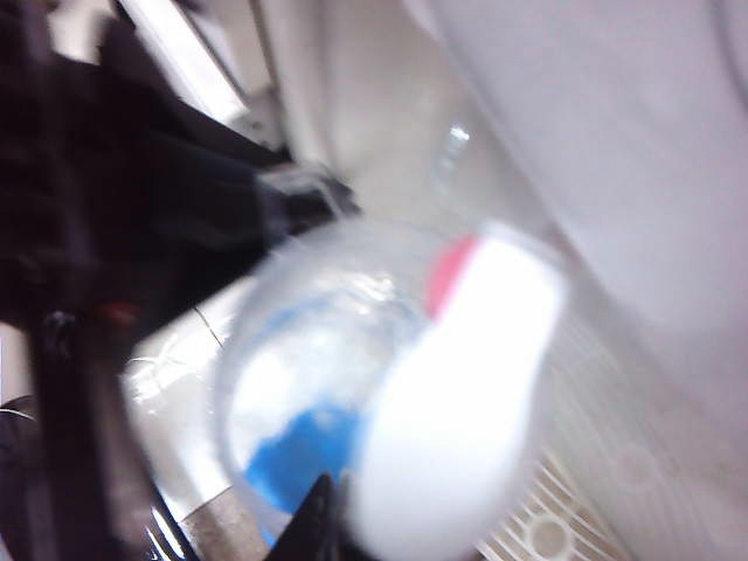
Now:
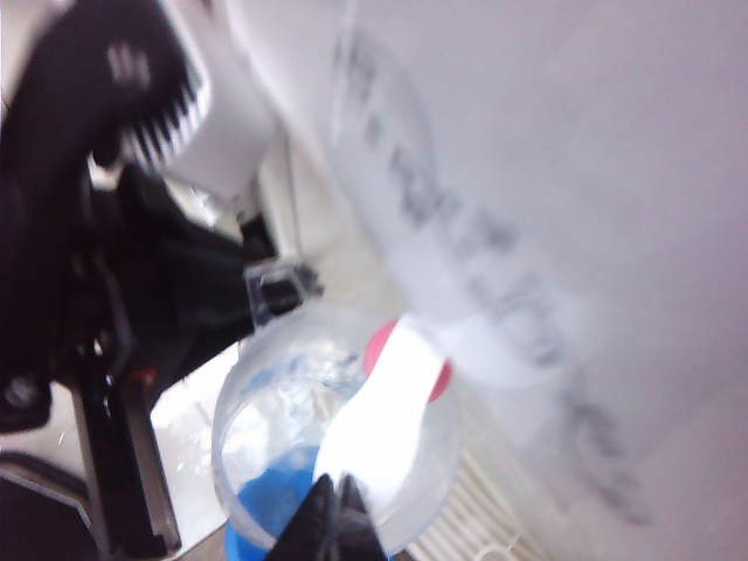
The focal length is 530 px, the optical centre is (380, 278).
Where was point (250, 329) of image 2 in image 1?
[262, 253]
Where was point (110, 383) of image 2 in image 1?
[61, 322]
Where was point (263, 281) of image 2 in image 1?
[280, 192]
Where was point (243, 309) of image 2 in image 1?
[253, 228]
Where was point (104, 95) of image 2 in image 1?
out of view
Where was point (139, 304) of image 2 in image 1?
[92, 205]
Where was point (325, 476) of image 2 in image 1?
on the gripper
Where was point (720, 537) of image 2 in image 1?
out of view
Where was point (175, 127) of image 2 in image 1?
out of view
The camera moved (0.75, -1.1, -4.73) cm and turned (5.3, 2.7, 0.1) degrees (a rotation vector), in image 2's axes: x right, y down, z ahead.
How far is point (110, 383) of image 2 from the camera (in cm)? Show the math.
Same point in image 1: (61, 322)
Lens distortion: small
Without the rotation = (61, 322) rotated by (-5.3, -2.7, -0.1) degrees = (22, 375)
Shift in x = 22 - 110 = -88 px
Pixels from centre = 22 - 380 = -358 px
Depth = (focal length · move right - pixels from centre · move ahead) / shift = (530 · 0.75 - (-358) · (-4.73)) / (-88) = (397.5 - 1693.34) / (-88) = -1295.84 / (-88) = 14.7 cm
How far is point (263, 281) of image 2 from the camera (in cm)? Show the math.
Same point in image 1: (280, 192)
Lens distortion: small
Without the rotation = (280, 192) rotated by (-5.3, -2.7, -0.1) degrees = (255, 241)
Shift in y = 241 - 281 = -40 px
Pixels from centre = 241 - 278 = -37 px
Depth = (focal length · move down - pixels from centre · move ahead) / shift = (530 · (-1.1) - (-37) · (-4.73)) / (-40) = (-583 - 175.01) / (-40) = -758.01 / (-40) = 19.0 cm
